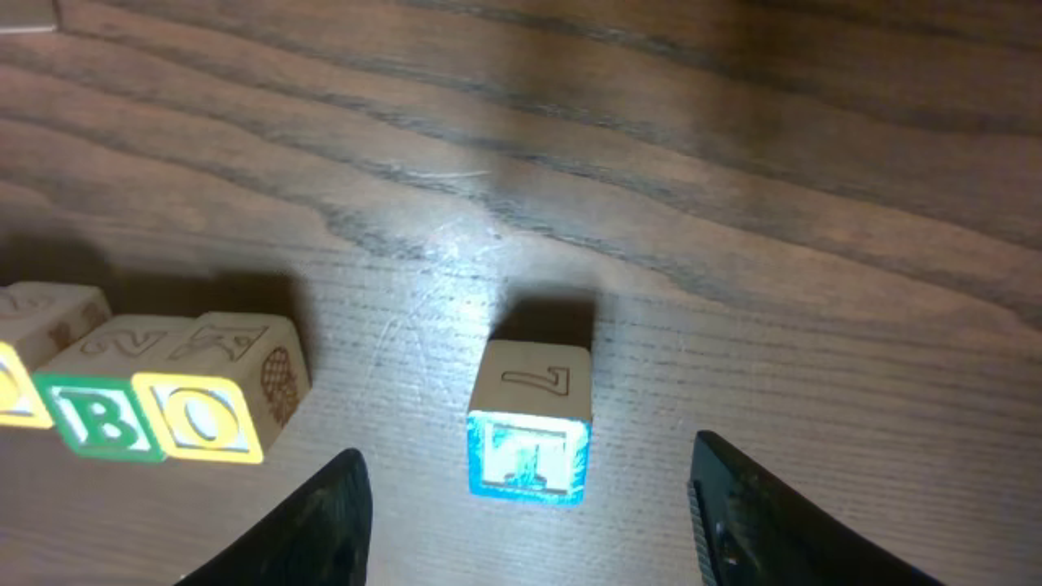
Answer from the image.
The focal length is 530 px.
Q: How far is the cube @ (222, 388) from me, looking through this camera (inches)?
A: about 5.2 inches
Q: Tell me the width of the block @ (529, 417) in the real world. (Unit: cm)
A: about 2.9 centimeters
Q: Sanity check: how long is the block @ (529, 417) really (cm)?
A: about 4.2 centimeters
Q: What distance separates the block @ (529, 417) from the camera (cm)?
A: about 12.6 centimeters
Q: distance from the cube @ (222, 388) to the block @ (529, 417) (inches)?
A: about 3.1 inches
